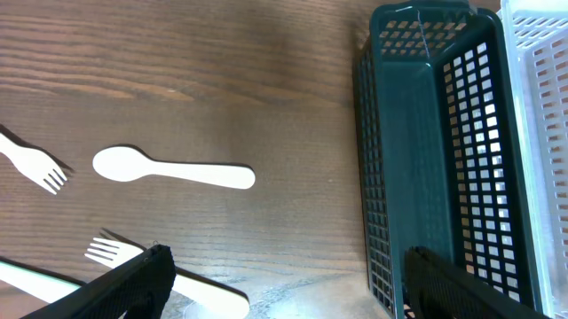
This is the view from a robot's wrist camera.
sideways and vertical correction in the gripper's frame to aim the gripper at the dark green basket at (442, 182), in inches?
right: 7.0 inches and down: 3.8 inches
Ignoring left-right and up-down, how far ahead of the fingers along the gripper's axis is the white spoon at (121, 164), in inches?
about 7.3 inches
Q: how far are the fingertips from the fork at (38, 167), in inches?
about 11.8 inches
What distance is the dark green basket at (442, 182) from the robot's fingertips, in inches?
about 11.6 inches
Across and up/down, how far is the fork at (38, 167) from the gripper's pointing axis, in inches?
left: 9.4 inches and down: 2.2 inches
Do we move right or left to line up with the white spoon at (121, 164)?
left
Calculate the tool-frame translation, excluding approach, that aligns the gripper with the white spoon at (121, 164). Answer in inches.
left: 6.5 inches and down: 2.3 inches
